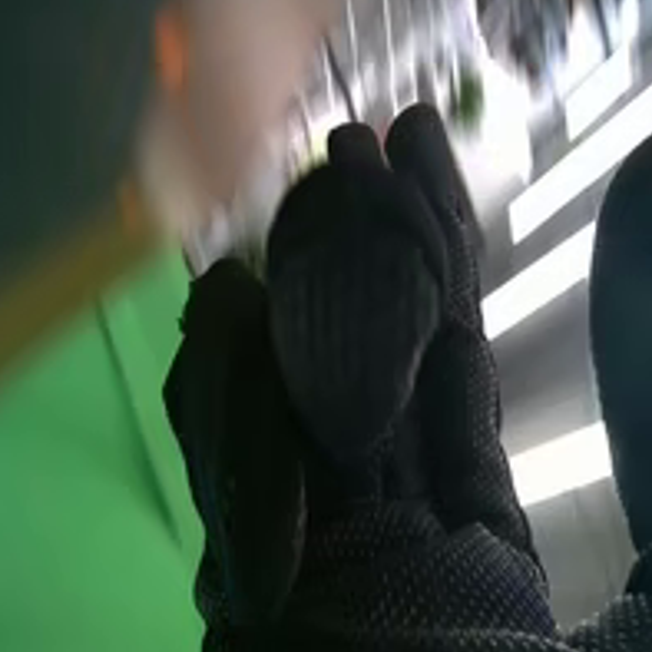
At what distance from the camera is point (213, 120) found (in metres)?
0.376

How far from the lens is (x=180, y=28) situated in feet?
0.838

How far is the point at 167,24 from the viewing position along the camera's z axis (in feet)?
0.797

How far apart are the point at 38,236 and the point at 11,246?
16mm

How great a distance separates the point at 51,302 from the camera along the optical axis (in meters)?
0.343

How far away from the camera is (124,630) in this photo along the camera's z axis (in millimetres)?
1045

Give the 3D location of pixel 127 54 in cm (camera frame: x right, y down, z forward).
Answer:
(-12.1, -9.3, 23.2)

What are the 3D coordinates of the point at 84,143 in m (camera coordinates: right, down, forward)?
(-0.158, -0.067, 0.252)

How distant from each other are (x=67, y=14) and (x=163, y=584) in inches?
45.14

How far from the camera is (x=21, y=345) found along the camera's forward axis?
34.8 centimetres

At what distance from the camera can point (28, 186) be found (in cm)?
23.6

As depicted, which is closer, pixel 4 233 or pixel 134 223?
pixel 4 233

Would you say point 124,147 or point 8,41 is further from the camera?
point 124,147

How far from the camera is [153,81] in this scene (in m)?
0.267

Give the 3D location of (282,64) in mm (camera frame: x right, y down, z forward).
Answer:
(-50, -173, 442)

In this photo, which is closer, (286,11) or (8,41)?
(8,41)

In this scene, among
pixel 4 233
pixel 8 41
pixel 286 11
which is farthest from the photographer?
pixel 286 11

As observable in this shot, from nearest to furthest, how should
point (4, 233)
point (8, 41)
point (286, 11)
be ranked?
point (8, 41), point (4, 233), point (286, 11)

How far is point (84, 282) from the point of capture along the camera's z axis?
0.370m

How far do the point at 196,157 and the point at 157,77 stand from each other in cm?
13.1

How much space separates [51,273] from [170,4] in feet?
0.574

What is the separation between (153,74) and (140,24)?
0.039 meters
